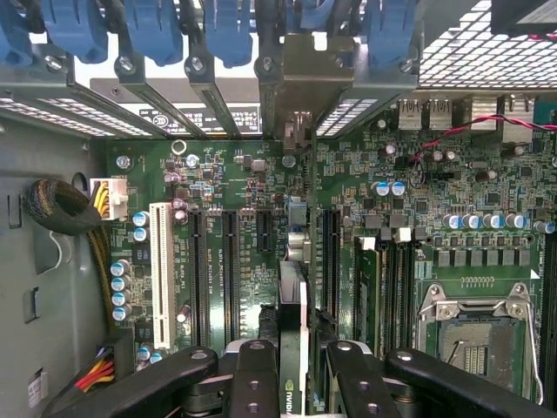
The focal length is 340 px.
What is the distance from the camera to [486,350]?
8.66 inches

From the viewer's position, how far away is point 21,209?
146mm

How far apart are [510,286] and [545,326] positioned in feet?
0.122

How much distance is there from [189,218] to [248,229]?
0.119 feet

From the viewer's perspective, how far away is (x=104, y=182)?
0.185 meters

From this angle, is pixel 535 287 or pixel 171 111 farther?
pixel 535 287

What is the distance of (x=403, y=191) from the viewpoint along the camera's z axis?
20.5 centimetres

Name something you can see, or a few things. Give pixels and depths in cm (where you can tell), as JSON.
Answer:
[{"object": "card", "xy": [293, 287]}, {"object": "motherboard", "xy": [261, 192], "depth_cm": 21.0}]

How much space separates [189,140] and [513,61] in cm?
16.5

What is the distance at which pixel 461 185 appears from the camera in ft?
0.701

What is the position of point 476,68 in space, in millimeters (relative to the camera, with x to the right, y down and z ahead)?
(85, -62, 144)

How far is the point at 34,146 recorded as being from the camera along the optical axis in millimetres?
153

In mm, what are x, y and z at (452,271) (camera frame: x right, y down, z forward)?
(112, 37, 217)

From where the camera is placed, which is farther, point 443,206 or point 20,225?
point 443,206

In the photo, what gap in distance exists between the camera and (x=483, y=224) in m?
0.215

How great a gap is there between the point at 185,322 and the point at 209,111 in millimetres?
134

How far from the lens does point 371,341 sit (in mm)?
212

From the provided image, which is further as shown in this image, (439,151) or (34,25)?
(439,151)
